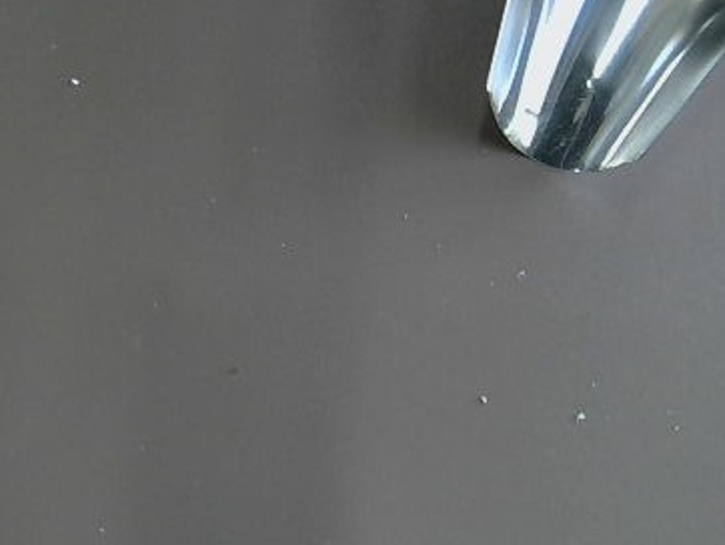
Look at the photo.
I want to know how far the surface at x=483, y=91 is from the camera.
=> 15.7 in.
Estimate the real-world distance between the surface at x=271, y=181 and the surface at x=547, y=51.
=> 5.0 in.
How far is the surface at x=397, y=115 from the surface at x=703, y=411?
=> 6.9 in.
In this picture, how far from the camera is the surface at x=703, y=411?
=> 15.2 in.
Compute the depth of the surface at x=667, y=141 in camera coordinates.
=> 15.5 in.
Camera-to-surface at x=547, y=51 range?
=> 15.0 in.
